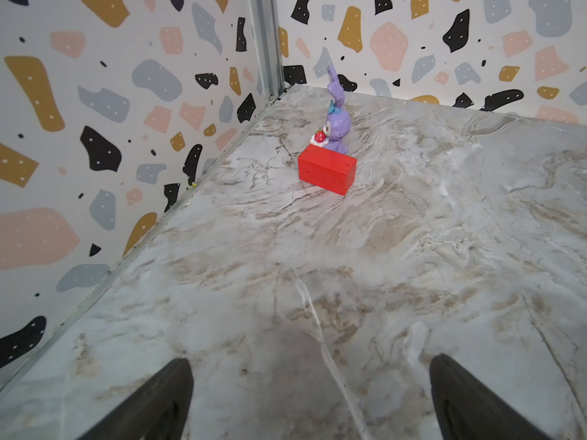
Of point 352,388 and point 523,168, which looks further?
point 523,168

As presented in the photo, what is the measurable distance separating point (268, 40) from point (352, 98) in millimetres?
172

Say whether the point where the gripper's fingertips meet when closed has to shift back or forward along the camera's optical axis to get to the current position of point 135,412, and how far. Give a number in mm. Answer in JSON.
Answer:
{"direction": "back", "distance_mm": 24}

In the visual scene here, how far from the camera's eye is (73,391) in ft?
0.558

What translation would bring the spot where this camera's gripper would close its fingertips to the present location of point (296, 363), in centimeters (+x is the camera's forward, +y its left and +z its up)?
(7.3, 0.4, -3.8)

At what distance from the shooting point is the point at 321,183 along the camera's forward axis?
0.883 feet

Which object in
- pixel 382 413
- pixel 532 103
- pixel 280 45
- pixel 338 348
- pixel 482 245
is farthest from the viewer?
pixel 280 45

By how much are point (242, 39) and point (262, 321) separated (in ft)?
1.289

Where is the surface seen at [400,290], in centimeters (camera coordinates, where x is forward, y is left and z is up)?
(19.1, -8.6, -5.3)

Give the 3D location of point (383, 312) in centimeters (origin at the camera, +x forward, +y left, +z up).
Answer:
(18.2, -6.9, -6.6)

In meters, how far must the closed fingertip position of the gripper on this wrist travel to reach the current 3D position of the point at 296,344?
0.086

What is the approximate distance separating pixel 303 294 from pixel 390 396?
0.283ft

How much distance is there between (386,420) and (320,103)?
14.91 inches

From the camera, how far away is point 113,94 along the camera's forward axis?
25.6 cm

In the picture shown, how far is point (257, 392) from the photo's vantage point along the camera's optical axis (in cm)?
15.8

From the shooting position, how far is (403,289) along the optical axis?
7.53 inches

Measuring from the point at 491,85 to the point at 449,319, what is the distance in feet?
1.161

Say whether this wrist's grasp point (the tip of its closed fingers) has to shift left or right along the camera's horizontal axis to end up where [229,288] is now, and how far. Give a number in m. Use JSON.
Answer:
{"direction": "left", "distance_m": 0.059}

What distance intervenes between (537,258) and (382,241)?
0.129 m

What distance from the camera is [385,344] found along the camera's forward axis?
6.60 inches

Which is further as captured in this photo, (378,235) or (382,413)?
(378,235)

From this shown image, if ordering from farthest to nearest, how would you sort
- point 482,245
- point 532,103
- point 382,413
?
1. point 532,103
2. point 482,245
3. point 382,413

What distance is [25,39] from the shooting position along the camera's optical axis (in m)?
0.198

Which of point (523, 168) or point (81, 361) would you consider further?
point (523, 168)

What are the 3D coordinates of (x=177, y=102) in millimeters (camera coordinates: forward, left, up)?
(320, 141, 134)

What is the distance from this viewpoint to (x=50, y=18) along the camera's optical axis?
206mm

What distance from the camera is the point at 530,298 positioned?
0.578ft
